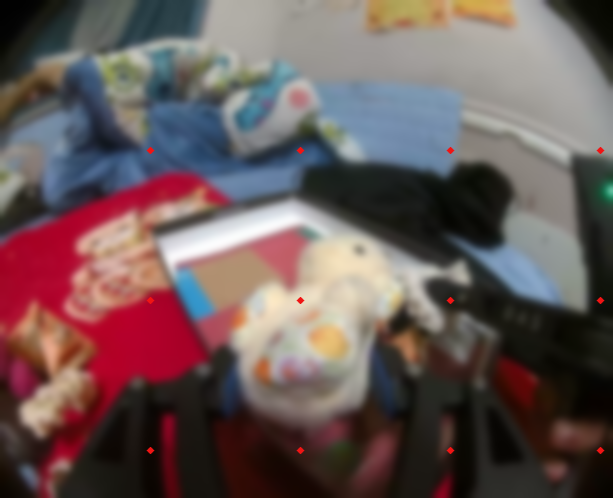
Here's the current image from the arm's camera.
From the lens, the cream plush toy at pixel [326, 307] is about 3.4 inches away.
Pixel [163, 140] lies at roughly 23.1 inches from the camera.
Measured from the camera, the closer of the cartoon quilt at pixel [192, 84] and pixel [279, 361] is pixel [279, 361].
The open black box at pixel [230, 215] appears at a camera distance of 11.2 inches.
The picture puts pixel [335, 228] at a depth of 11.8 inches.
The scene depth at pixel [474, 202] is 13.8 inches.
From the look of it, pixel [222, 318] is 6.7 inches from the camera.
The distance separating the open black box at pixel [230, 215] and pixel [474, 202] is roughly 16.6 inches.
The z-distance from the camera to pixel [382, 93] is 26.8 inches.
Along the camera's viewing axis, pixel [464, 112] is 19.5 inches out.
